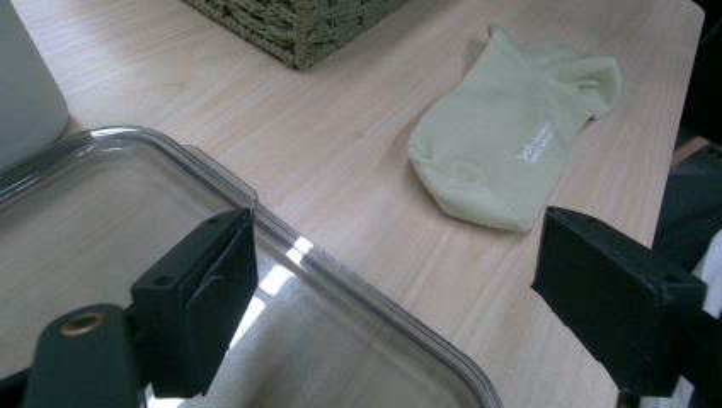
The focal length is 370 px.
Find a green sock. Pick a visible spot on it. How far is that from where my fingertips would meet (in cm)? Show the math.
Where the fingertips would meet: at (393, 228), depth: about 11.4 cm
Green sock: at (511, 145), depth: about 20.3 cm
Ahead = object depth - fingertip depth = 20.3 - 11.4 = 8.9 cm
Right of the fingertips: about 7.3 cm
Down from the fingertips: about -4.0 cm
Straight-line distance = sqrt(ahead^2 + right^2 + down^2) = sqrt(8.9^2 + 7.3^2 + (-4.0)^2) = 12.2 cm
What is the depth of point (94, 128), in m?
0.164
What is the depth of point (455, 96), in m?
0.216
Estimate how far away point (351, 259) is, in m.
0.152
